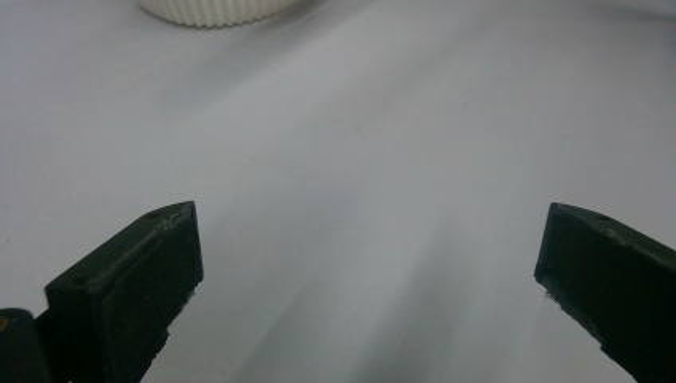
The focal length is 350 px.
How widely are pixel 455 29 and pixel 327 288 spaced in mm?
226

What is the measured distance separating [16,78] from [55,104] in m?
0.04

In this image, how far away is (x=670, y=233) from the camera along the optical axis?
158 millimetres

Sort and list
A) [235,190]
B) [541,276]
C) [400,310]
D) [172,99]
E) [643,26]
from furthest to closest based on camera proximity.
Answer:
1. [643,26]
2. [172,99]
3. [235,190]
4. [400,310]
5. [541,276]

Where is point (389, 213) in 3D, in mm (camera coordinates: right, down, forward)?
(24, 10, 157)

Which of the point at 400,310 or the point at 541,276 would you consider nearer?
the point at 541,276

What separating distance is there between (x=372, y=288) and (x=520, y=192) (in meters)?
0.09

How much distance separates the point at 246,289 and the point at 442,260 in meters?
0.08

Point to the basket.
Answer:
[216,8]

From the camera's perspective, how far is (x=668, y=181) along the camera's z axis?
0.18 m

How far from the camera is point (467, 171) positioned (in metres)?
0.17

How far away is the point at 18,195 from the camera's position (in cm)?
15.3

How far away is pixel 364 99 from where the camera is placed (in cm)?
20.5

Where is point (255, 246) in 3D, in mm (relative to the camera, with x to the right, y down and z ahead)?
(-33, 23, 143)

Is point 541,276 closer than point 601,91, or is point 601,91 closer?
point 541,276

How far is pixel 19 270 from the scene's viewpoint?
0.433 feet

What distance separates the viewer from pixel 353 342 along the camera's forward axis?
12.3cm

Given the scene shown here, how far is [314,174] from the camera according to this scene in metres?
0.17
